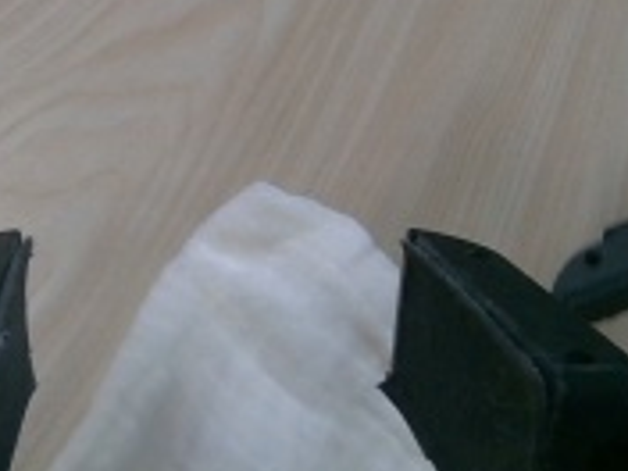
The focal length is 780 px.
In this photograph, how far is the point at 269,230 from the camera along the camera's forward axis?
19.1 centimetres

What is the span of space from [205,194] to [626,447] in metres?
0.131

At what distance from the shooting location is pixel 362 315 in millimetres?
185

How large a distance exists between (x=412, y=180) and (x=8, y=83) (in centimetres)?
11.5

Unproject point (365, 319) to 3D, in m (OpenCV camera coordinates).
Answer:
(0.011, 0.019, 0.184)

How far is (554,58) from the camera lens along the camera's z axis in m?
0.301

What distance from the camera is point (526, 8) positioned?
312 mm

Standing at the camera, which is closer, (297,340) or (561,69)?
(297,340)

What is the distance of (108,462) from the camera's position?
0.143 meters

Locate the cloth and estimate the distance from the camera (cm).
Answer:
(240, 419), 16.0 cm

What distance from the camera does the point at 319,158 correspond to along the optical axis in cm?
21.8

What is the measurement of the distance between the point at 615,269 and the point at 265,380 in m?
0.073

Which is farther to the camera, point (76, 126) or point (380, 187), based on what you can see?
point (380, 187)

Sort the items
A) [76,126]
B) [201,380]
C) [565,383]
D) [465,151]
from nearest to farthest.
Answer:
[565,383] → [201,380] → [76,126] → [465,151]

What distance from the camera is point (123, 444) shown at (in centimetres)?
14.6

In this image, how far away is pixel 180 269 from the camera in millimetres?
175

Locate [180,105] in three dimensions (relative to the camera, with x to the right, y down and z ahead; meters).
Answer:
(-0.036, -0.035, 0.205)

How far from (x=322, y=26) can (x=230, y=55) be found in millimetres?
40
